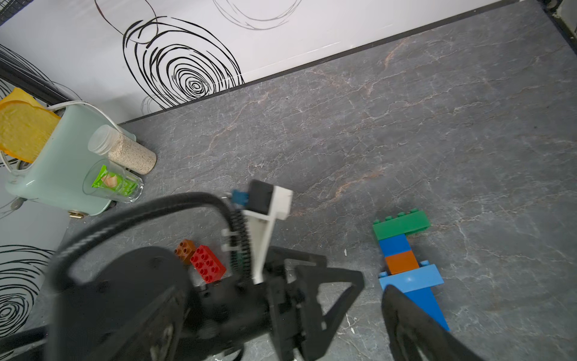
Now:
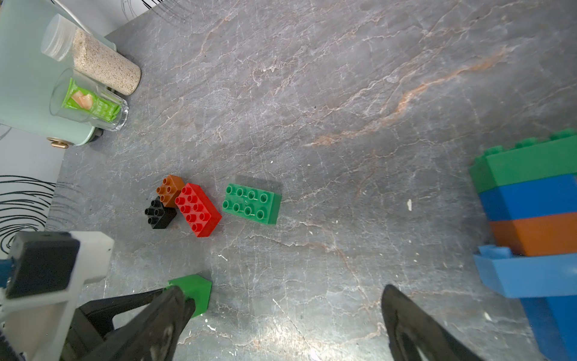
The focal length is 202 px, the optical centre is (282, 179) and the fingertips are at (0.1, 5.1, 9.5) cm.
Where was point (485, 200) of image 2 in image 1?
[379, 247]
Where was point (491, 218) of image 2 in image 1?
[384, 257]
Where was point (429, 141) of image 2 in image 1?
[352, 214]
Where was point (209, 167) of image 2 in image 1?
[215, 232]
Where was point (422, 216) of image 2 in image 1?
[352, 258]
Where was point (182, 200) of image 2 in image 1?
[196, 258]
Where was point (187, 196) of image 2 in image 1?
[201, 255]
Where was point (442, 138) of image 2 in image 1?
[358, 213]
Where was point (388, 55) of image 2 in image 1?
[328, 165]
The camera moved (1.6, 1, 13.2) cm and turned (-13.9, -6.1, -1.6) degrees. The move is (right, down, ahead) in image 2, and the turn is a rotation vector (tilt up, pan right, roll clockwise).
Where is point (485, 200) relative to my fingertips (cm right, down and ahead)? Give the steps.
Same point in image 1: (379, 247)
Lens distortion: small
With the camera's turn undone = (379, 247) rotated by (13.9, 6.1, 1.6) degrees = (400, 201)
Shift in x = 400 - 485 = -85 px
Pixels from centre = 400 - 282 = 118 px
Depth = (focal length * move right - pixels from centre * move ahead) / shift = (202 * 1.6 - 118 * 13.2) / (-85) = (323.2 - 1557.6) / (-85) = -1234.4 / (-85) = 14.5 cm
Right of the camera = (x - centre x) * depth / focal length = (485 - 282) * 14.5 / 202 = 14.6 cm
Down from the camera = (y - centre y) * depth / focal length = (200 - 179) * 14.5 / 202 = 1.5 cm
Offset = (right, down, depth) - fingertips = (14.6, 1.5, 14.5) - (0.1, 5.1, 9.5) = (14.5, -3.6, 5.0) cm
Between the fingers? no
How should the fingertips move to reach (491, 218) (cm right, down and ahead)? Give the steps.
Same point in image 1: (384, 257)
Lens distortion: small
With the camera's turn undone = (384, 257) rotated by (13.9, 6.1, 1.6) degrees = (403, 210)
Shift in x = 403 - 491 = -88 px
Pixels from centre = 403 - 282 = 121 px
Depth = (focal length * move right - pixels from centre * move ahead) / shift = (202 * 1.6 - 121 * 13.2) / (-88) = (323.2 - 1597.2) / (-88) = -1274 / (-88) = 14.5 cm
Right of the camera ~ 15.0 cm
Down from the camera ~ 2.6 cm
Offset = (right, down, depth) - fingertips = (15.0, 2.6, 14.5) - (0.1, 5.1, 9.5) = (14.9, -2.5, 5.0) cm
Between the fingers? no
